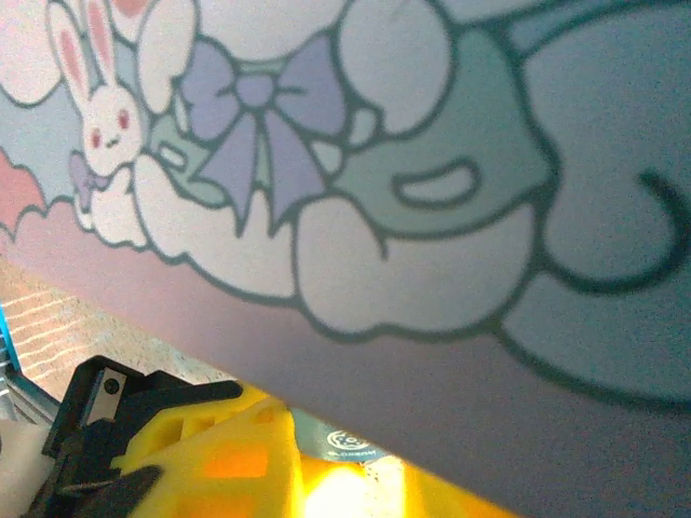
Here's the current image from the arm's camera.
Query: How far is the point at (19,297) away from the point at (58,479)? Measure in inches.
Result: 13.9 inches
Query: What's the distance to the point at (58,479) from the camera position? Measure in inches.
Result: 4.6 inches
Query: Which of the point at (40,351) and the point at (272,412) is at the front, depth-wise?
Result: the point at (272,412)
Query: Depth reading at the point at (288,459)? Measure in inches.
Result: 2.7 inches
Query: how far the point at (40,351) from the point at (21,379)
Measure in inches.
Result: 5.7 inches
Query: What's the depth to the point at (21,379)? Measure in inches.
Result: 19.7 inches
